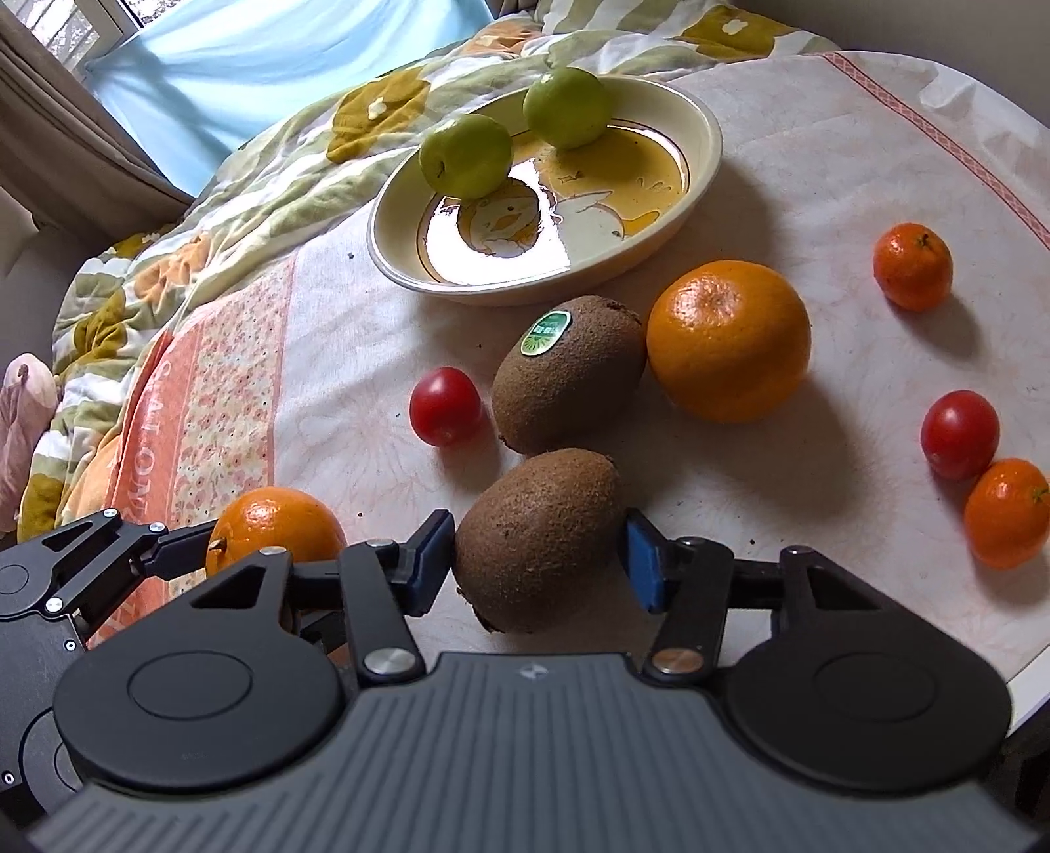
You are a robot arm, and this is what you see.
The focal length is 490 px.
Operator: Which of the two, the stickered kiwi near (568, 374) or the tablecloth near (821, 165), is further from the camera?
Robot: the tablecloth
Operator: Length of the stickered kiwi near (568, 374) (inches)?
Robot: approx. 2.5 inches
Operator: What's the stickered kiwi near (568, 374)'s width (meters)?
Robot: approx. 0.044 meters
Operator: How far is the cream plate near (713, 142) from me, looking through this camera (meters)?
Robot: approx. 0.199 meters
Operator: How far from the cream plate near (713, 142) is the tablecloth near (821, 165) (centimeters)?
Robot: approx. 7.9 centimeters
